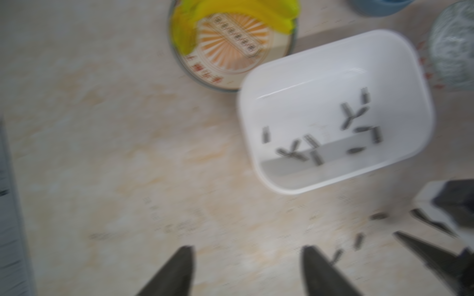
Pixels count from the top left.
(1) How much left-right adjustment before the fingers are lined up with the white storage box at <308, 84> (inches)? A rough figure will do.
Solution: Roughly 4 inches to the right.
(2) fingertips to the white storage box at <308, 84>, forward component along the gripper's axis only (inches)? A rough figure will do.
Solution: Estimated 9 inches.
